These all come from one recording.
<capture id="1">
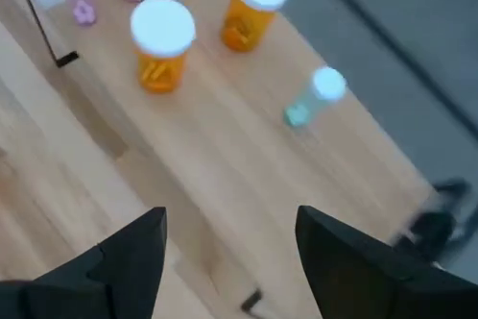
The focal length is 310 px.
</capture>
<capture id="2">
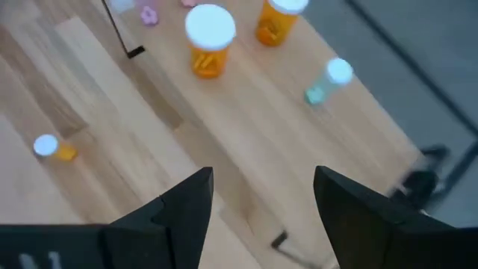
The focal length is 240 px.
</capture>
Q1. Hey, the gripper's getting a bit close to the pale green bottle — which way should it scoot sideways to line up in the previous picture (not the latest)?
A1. right

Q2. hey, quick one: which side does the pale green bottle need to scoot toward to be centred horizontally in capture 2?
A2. left

